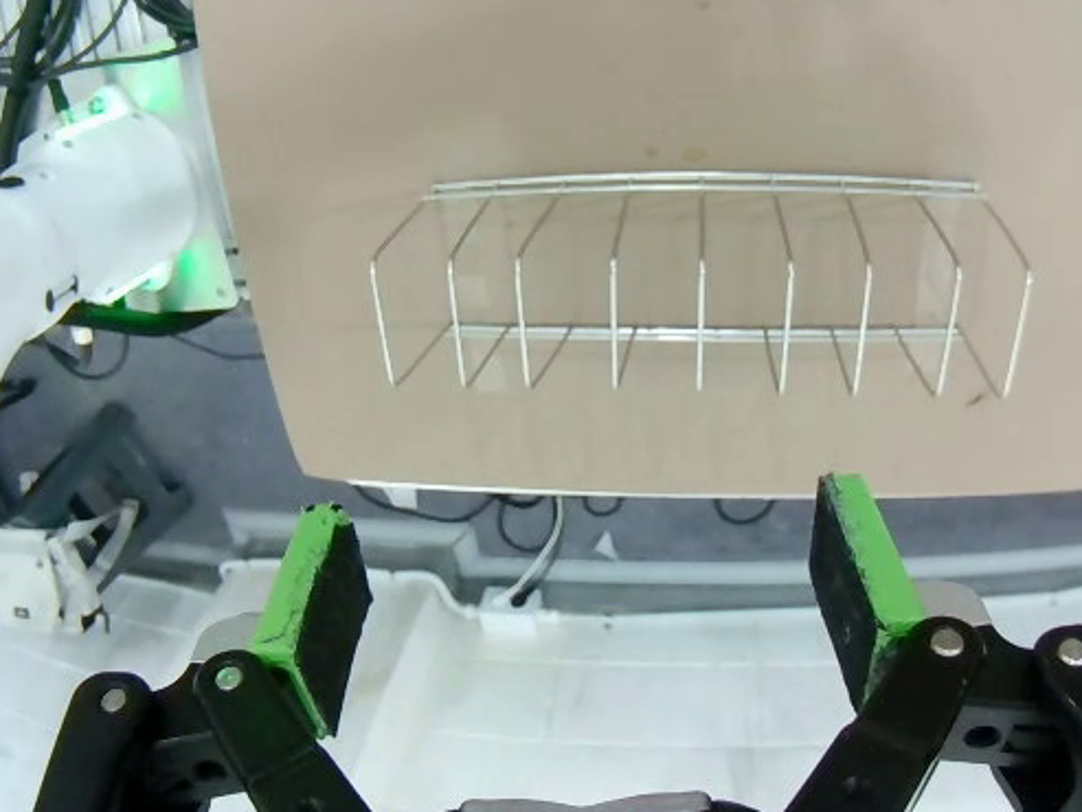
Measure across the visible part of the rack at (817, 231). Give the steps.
Actual size ~ 12.5 cm
Edge pixels: (698, 390), (703, 172)
Apparent size = sqrt((703 - 698)**2 + (390 - 172)**2) = 218 px
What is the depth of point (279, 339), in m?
0.496
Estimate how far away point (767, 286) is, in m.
0.431
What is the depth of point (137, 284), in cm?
61.7
